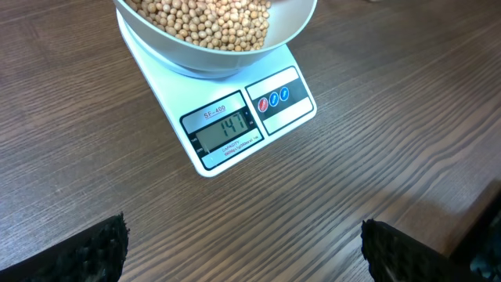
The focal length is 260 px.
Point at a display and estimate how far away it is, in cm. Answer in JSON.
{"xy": [213, 136], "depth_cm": 23.9}
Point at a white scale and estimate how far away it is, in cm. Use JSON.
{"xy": [232, 113], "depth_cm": 24.8}
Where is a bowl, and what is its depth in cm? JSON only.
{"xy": [291, 12], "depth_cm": 22.4}
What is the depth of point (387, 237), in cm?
8.5
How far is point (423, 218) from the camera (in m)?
0.331
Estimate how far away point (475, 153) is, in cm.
39.3
